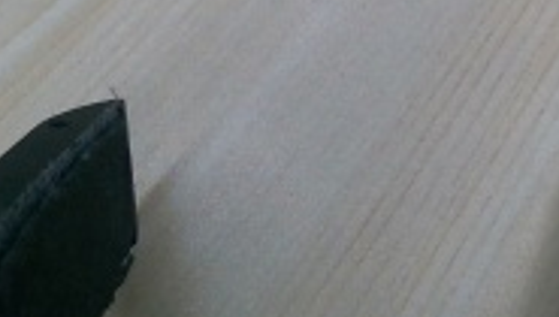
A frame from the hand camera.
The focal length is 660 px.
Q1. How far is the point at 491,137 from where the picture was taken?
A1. 4.3 in

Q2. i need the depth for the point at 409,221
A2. 4.1 in

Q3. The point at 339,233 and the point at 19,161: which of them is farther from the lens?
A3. the point at 339,233

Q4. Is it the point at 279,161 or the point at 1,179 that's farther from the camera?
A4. the point at 279,161

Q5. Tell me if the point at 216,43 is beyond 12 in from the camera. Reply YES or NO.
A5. NO

